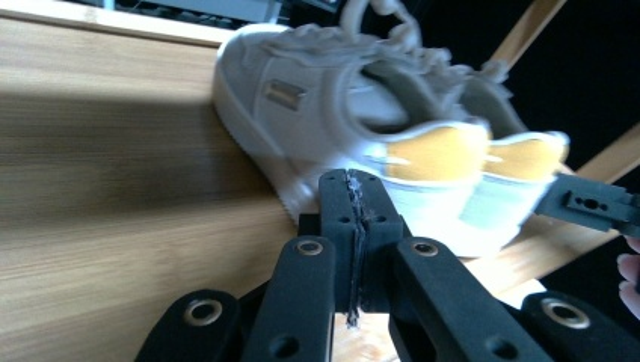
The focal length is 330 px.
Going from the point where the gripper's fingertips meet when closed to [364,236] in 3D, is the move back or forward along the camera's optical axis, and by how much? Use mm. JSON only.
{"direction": "back", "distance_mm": 38}

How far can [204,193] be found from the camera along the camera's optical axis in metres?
0.137

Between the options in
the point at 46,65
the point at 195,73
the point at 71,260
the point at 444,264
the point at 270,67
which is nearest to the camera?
the point at 444,264

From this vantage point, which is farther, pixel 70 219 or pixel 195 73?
pixel 195 73

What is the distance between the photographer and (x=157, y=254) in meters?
0.112

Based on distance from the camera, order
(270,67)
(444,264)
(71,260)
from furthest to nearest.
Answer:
(270,67), (71,260), (444,264)

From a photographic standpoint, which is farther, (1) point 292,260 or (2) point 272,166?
(2) point 272,166

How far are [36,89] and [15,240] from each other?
7.8 centimetres

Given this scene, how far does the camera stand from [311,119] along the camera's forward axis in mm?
127

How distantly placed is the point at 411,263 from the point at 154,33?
211 millimetres

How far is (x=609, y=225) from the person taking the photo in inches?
6.24

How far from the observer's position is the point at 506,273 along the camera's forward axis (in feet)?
0.559

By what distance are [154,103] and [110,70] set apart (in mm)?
31

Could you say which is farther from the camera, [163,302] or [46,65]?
[46,65]

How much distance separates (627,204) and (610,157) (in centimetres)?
14.0

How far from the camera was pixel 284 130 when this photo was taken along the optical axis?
0.137 metres

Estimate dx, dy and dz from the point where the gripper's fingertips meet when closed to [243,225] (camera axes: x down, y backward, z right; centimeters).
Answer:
(1.1, -2.0, -4.1)

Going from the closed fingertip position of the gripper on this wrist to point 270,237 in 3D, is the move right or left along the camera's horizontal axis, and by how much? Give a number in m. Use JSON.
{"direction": "left", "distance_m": 0.030}

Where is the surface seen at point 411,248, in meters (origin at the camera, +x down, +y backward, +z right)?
(0.014, -0.070, 0.019)

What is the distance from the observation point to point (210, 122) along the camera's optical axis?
0.553ft

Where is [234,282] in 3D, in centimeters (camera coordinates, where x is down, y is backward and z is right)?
(3.6, -11.5, -3.0)

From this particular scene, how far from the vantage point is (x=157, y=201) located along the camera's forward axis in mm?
126

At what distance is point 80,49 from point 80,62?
13mm

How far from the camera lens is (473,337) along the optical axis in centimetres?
4.8

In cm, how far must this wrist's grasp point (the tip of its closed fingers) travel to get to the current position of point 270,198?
4.8

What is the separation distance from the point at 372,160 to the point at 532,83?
0.977m

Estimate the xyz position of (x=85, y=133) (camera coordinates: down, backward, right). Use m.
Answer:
(-0.020, -0.135, -0.098)
